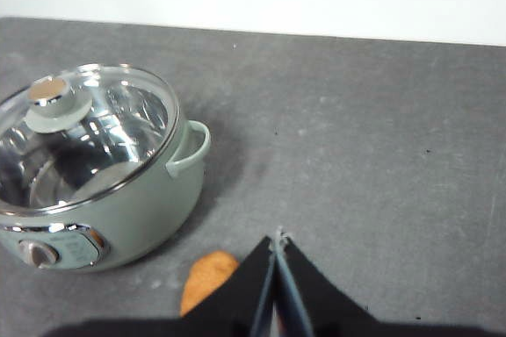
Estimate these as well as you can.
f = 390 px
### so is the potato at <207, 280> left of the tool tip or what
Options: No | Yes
Yes

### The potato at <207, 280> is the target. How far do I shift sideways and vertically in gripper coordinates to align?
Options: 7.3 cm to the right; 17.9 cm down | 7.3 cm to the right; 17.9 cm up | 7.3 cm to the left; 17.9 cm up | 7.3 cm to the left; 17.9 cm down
7.3 cm to the left; 17.9 cm down

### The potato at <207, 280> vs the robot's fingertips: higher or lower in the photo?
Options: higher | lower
lower

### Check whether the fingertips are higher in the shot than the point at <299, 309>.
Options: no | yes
yes

